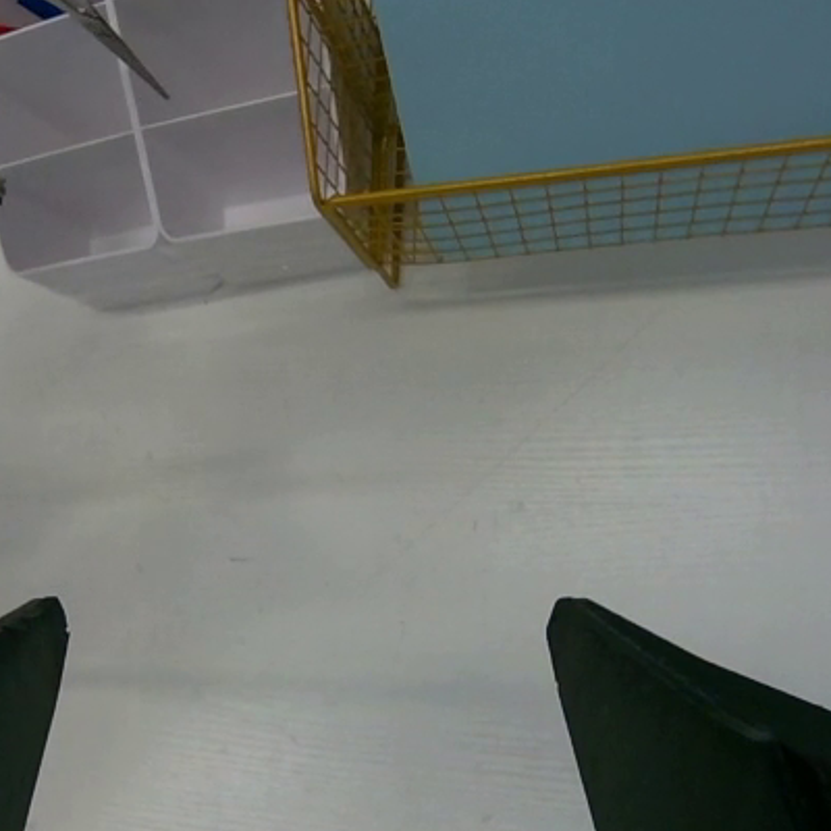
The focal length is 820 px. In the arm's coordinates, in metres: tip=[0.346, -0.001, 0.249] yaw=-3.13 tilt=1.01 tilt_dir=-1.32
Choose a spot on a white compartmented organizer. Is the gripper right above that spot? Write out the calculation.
White compartmented organizer: at (71, 119)
Going straight down, the gripper lands at: (506, 604)
Offset right in the picture ≈ -0.218 m
Offset up in the picture ≈ 0.268 m
Picture right, in the arm's axes = (cos(yaw), sin(yaw)) = (cos(-3.13), sin(-3.13)) = (-1.000, -0.012)
Picture up, in the arm's axes = (-sin(yaw), cos(yaw)) = (0.012, -1.000)
Move = offset right * picture right + offset up * picture up = -0.218 * (-1.000, -0.012) + 0.268 * (0.012, -1.000) = (0.221, -0.265) m
Goal = tip + move = (0.346, -0.001) + (0.221, -0.265) = (0.567, -0.266) m
Distance to move = sqrt(0.221^2 + (-0.265)^2) = 0.345 m
Lined up (within 0.02 m)? 0.345 >= 0.02, so no
